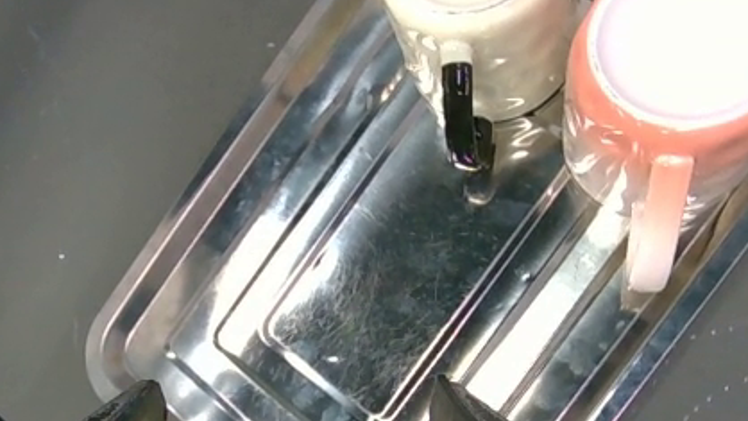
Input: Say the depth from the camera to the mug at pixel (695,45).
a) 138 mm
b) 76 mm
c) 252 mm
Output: c
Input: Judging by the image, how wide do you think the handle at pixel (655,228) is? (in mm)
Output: 18 mm
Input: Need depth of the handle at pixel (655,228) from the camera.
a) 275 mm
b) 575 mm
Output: a
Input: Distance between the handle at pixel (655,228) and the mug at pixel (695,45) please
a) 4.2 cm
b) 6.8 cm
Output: b
